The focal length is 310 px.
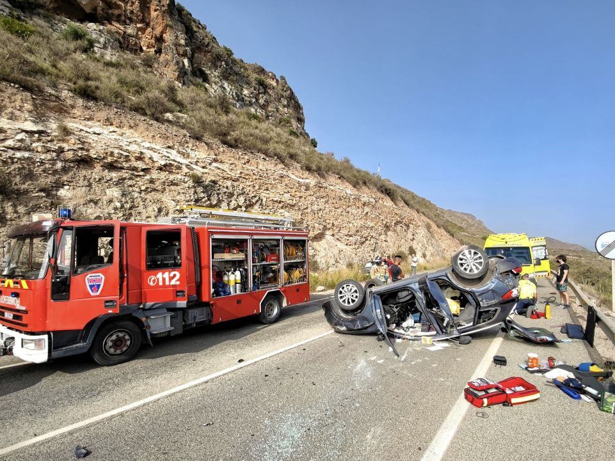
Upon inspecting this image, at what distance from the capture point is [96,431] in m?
3.36

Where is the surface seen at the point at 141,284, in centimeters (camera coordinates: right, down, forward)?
(-304, 99, 590)

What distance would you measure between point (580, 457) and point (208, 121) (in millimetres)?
18156

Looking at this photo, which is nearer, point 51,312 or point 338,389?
point 338,389

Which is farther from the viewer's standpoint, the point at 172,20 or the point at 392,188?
the point at 392,188

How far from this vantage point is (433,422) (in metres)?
3.26

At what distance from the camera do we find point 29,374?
5.03m

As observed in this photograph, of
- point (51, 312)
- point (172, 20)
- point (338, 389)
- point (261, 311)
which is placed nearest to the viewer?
point (338, 389)

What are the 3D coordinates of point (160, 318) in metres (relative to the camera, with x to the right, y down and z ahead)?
(-2.76, 1.66, 6.05)

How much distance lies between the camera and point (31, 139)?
10.4 m

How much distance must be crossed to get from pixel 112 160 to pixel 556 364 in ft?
46.1

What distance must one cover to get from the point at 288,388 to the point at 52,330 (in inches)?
145

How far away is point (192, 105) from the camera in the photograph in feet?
60.4

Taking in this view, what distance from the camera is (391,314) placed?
653 centimetres

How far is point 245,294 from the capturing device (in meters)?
7.61

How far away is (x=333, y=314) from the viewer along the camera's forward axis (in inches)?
274

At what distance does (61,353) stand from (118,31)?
23.0 m

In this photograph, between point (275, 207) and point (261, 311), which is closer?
point (261, 311)

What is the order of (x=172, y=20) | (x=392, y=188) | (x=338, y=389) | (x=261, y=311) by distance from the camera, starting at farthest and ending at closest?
(x=392, y=188) → (x=172, y=20) → (x=261, y=311) → (x=338, y=389)

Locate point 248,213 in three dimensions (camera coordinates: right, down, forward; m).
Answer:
(-1.52, -0.45, 8.26)

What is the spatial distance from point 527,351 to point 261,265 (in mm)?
6030

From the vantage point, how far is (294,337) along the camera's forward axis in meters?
6.75

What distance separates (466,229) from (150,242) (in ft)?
272
